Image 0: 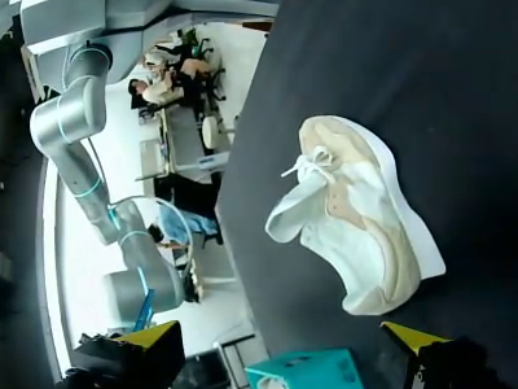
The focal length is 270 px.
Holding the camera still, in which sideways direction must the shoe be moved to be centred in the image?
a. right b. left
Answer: b
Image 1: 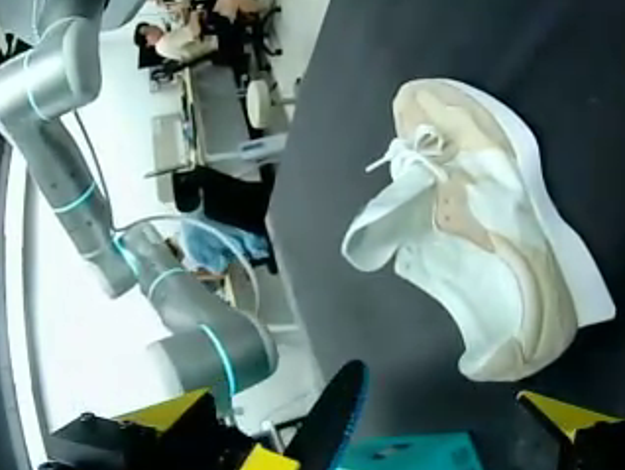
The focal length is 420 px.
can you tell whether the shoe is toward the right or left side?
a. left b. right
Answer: b
